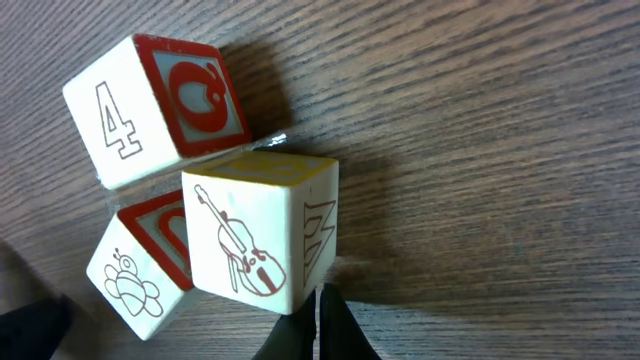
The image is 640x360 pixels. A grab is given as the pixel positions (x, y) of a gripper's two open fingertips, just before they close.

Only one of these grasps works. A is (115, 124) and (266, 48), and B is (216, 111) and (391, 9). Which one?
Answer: A

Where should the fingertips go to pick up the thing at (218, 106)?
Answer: [[143, 7], [217, 217]]

